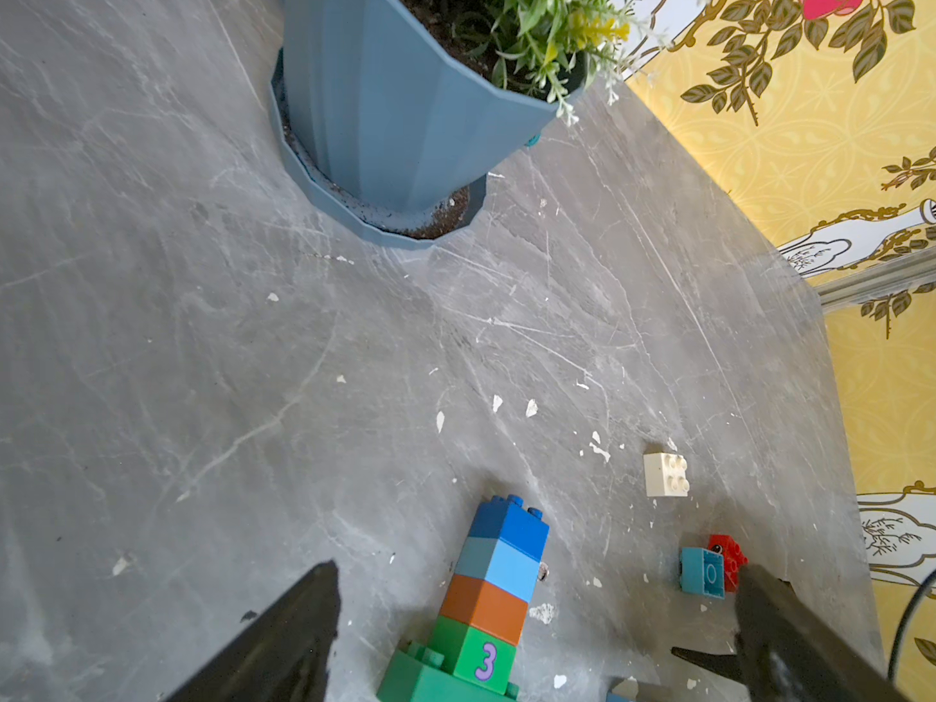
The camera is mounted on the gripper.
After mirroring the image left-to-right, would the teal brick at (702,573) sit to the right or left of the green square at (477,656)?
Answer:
left
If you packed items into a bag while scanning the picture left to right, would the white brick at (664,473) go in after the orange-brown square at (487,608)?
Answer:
yes
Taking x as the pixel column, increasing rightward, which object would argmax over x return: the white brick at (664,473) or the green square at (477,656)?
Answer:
the white brick
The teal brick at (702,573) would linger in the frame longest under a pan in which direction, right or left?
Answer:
right
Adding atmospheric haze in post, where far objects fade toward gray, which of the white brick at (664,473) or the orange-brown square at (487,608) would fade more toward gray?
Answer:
the white brick
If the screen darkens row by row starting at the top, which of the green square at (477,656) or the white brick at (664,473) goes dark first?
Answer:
the white brick
